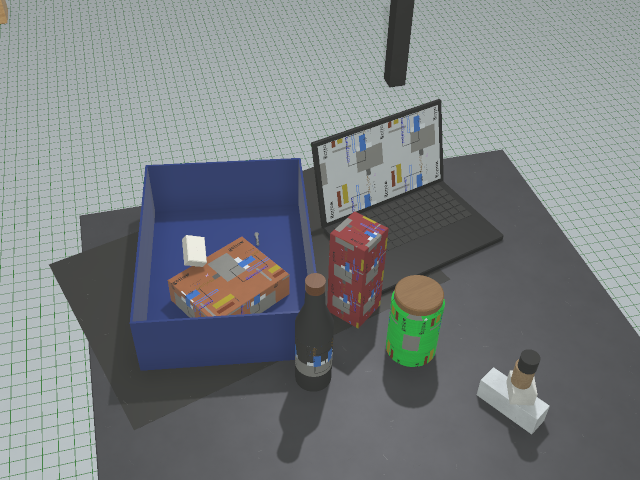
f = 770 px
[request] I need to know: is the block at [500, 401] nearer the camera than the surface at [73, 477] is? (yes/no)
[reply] Yes.
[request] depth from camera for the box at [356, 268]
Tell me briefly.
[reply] Roughly 1.26 m from the viewpoint.
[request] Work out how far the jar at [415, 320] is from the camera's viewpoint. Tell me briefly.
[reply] Approximately 1.20 m.
